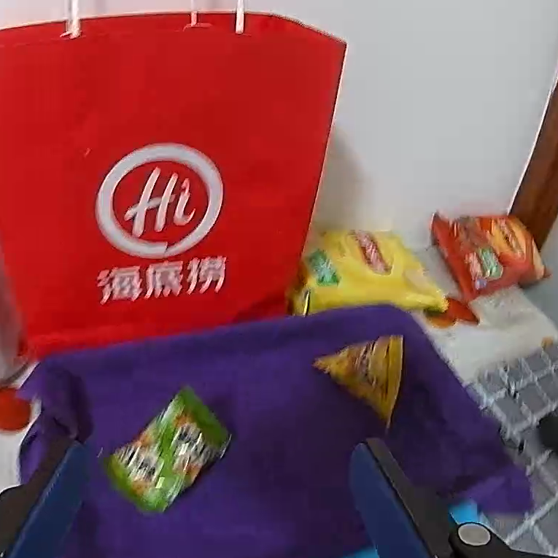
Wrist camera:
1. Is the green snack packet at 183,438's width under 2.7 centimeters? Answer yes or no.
no
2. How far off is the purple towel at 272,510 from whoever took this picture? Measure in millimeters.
289
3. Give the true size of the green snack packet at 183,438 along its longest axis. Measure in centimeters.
7.9
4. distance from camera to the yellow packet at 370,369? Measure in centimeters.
34.2
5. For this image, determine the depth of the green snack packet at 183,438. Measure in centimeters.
27.8
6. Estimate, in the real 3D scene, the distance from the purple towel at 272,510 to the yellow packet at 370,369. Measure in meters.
0.135
